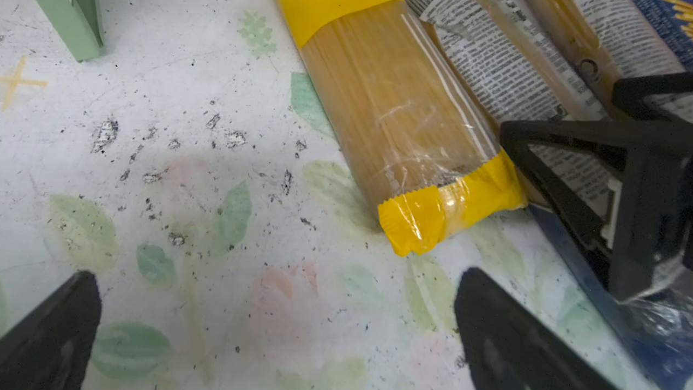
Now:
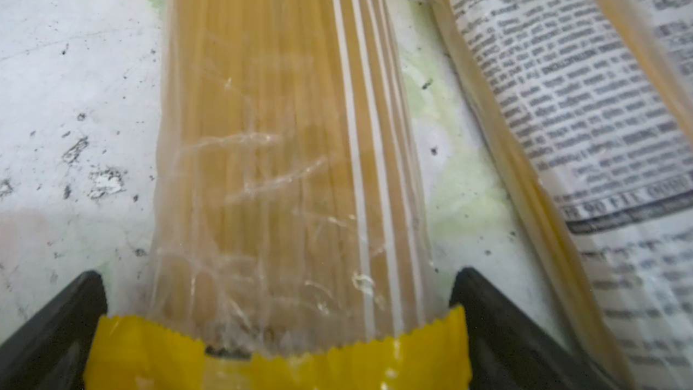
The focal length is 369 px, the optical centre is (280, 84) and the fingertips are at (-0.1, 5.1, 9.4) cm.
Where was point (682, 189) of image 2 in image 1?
[552, 115]
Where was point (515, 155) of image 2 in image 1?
[485, 114]
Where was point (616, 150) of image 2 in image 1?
[526, 103]
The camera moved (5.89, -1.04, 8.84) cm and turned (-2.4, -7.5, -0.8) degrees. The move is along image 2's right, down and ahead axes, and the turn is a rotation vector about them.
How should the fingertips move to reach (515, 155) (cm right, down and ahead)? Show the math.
Match in image 1: (485, 114)
Lens distortion: small
Without the rotation = (485, 114) rotated by (2.4, 7.5, 0.8) degrees = (552, 104)
Parallax in y = 104 - 155 = -51 px
Pixels from centre = 104 - 84 = 20 px
Depth = (focal length * move down - pixels from centre * move ahead) / parallax = (369 * (-1.04) - 20 * 8.84) / (-51) = (-383.76 - 176.8) / (-51) = -560.56 / (-51) = 11.0 cm
Right of the camera ~ 7.1 cm
Down from the camera ~ 2.0 cm
Offset = (right, down, depth) - fingertips = (7.1, 2.0, 11.0) - (-0.1, 5.1, 9.4) = (7.2, -3.1, 1.6) cm
Would the fingertips close on that exact spot? no
